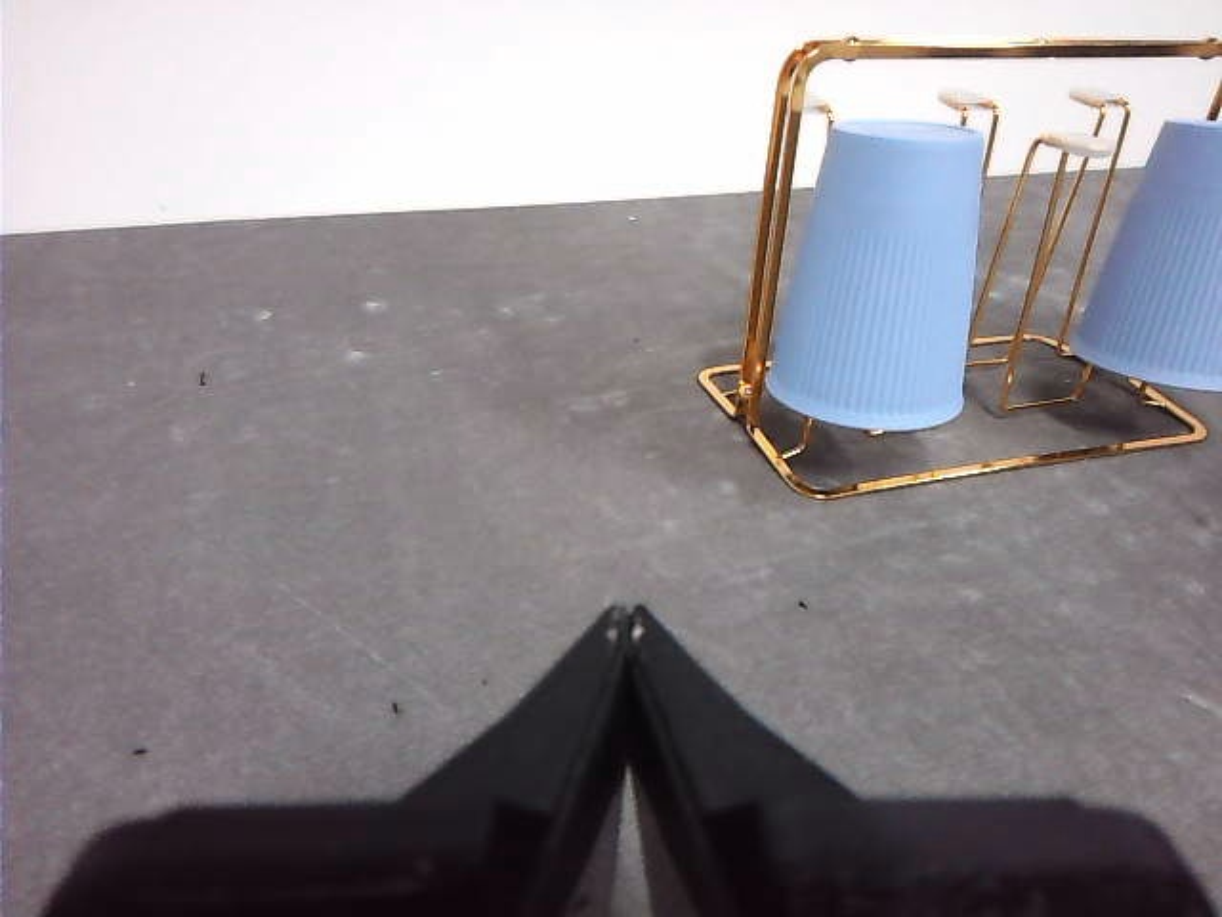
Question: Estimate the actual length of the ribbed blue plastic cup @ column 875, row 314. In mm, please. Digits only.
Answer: 112

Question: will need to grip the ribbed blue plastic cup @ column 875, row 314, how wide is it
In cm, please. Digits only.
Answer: 6.5

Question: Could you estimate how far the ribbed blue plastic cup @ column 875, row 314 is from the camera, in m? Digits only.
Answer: 0.325

